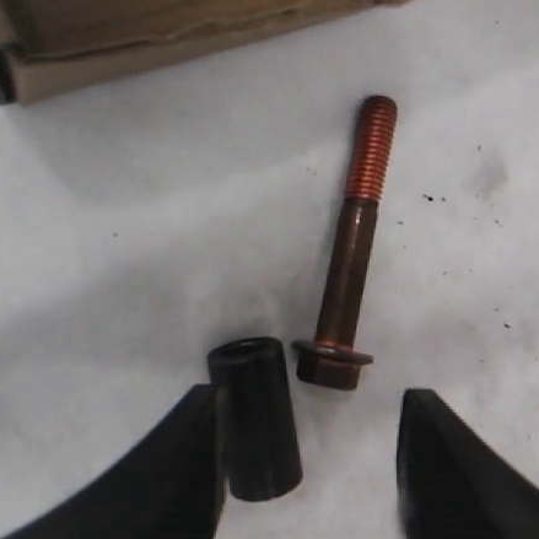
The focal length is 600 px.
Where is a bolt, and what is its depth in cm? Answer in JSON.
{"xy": [346, 252], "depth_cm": 14.8}
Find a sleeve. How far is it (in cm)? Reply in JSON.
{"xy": [255, 419], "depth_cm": 13.4}
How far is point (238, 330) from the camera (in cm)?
14.5
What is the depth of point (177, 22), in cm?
13.3
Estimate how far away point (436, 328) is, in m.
0.17
